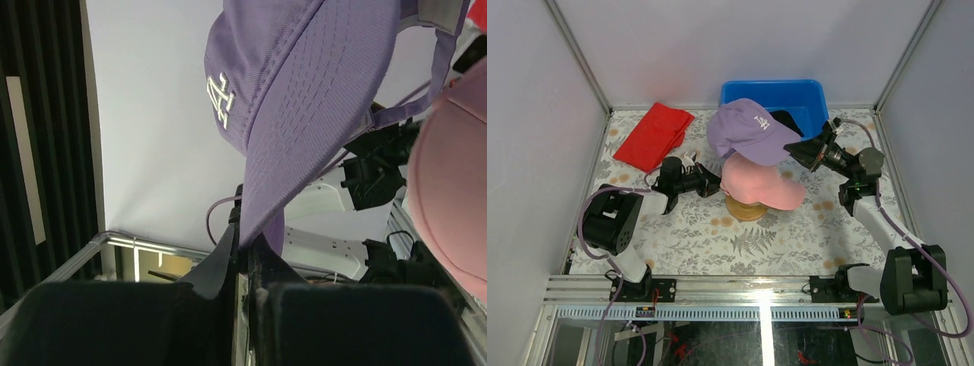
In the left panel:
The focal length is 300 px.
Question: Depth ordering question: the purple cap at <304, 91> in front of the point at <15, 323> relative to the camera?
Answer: No.

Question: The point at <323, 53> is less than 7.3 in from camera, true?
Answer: Yes.

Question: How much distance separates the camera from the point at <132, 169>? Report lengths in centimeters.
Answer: Roughly 98 cm.

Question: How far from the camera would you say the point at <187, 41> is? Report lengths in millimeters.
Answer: Roughly 799 mm.

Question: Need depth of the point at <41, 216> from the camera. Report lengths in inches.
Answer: Roughly 87 in.

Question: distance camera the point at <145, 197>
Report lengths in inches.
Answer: Roughly 40 in.

